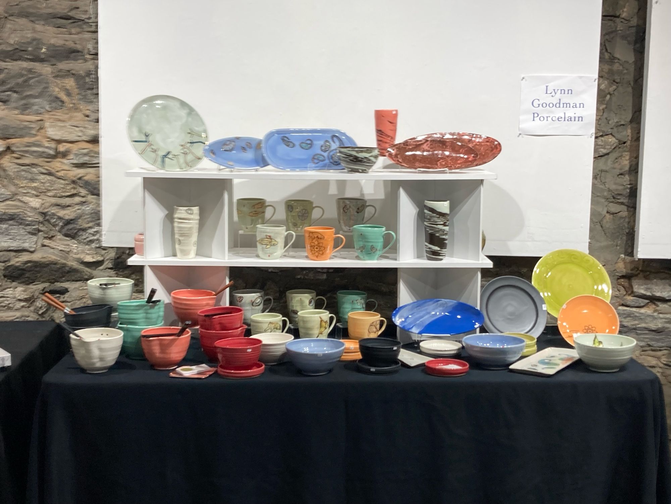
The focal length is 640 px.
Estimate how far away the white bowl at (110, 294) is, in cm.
208.6
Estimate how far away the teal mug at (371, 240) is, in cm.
212.1
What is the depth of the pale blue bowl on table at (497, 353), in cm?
184.5
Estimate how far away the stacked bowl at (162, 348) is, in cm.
178.6
